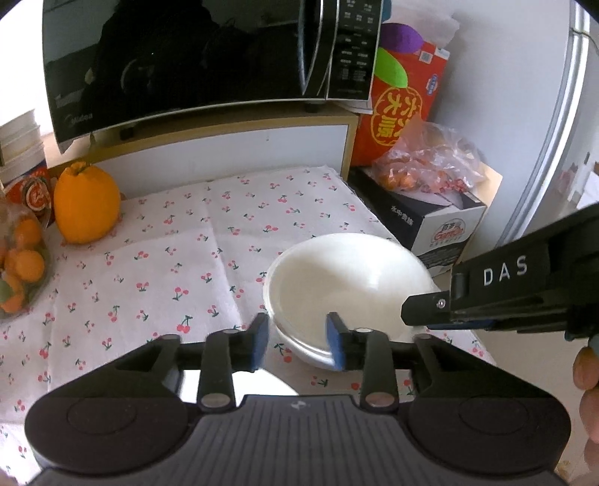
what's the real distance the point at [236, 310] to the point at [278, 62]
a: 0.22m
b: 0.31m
b
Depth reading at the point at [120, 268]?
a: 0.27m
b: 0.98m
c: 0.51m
a
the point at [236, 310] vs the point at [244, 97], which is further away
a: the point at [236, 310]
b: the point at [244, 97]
b
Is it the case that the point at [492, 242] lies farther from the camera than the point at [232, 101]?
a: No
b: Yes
b
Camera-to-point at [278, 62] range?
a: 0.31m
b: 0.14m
a
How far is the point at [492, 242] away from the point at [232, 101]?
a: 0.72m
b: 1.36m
a
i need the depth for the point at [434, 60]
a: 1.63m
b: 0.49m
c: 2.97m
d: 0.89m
b
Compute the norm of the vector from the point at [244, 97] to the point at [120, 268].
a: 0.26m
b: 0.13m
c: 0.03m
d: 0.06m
a
